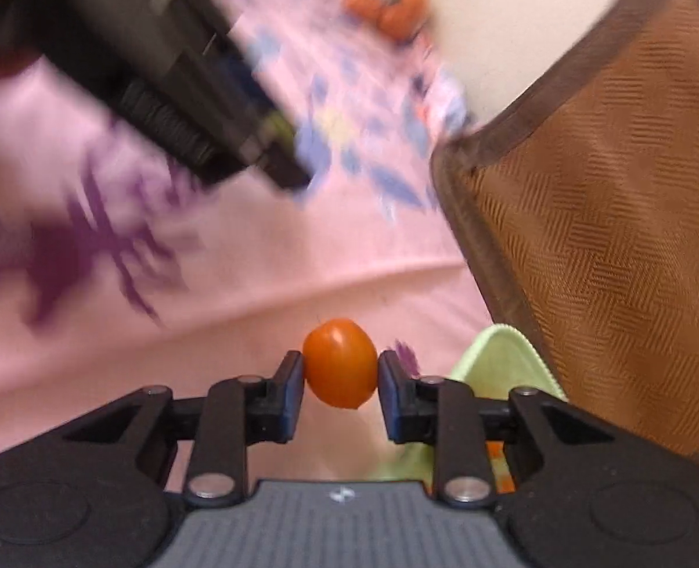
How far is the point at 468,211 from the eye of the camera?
337 millimetres

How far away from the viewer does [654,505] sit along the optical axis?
0.046 meters

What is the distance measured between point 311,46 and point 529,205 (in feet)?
0.770

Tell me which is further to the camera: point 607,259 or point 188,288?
point 607,259

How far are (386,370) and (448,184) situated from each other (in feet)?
0.829

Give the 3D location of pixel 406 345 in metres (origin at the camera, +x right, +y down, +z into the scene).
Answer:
(0.030, 0.033, 0.228)

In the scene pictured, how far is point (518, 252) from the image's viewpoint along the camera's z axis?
353 millimetres

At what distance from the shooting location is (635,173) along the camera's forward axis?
29.3 cm

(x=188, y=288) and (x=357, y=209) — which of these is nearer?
(x=188, y=288)

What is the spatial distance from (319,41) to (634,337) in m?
0.363

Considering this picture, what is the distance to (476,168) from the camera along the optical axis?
382mm

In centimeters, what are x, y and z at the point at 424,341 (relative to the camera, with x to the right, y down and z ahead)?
(4.2, 3.2, 23.8)

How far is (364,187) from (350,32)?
0.201 metres

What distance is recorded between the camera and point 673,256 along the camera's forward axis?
0.277 meters

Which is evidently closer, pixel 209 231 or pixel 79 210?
pixel 79 210

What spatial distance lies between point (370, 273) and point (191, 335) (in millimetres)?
106

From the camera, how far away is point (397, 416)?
0.324 feet

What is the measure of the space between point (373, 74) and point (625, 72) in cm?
22.7

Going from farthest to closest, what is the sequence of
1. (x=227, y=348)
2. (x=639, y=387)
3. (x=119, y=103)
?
(x=639, y=387) > (x=227, y=348) > (x=119, y=103)

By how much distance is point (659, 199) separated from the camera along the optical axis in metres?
0.281

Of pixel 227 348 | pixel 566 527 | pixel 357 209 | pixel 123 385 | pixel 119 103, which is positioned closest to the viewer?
pixel 566 527

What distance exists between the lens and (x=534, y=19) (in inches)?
13.30

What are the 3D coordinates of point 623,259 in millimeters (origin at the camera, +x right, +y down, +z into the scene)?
(229, -18, 310)
